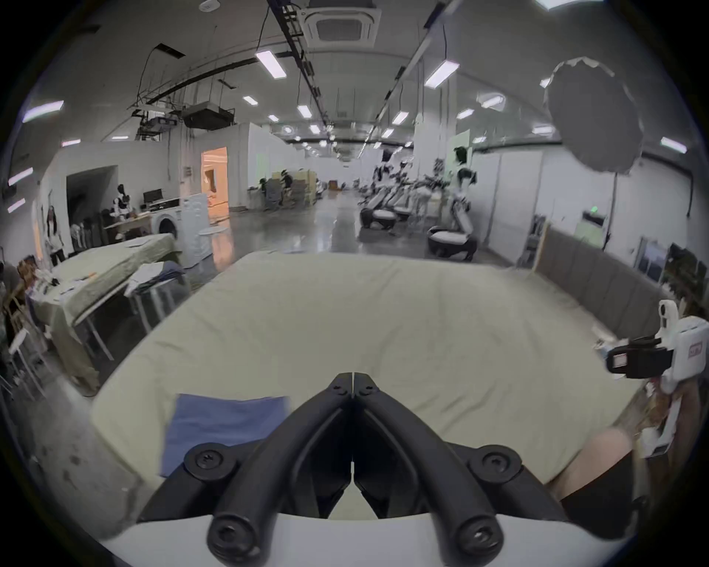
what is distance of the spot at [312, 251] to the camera Relative to the camera, the spot at [312, 251] sits at a depth of 283.4cm.
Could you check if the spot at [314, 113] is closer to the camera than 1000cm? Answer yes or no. yes
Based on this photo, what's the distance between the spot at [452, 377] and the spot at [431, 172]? The estimated distance from the spot at [431, 172] to the spot at [452, 377] is 646.0cm.
